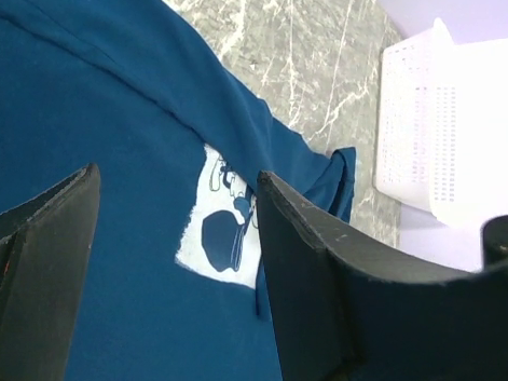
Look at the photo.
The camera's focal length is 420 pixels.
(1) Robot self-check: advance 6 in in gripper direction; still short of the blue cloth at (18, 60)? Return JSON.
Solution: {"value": false}
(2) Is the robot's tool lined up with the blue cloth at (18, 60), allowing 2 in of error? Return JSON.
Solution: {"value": false}
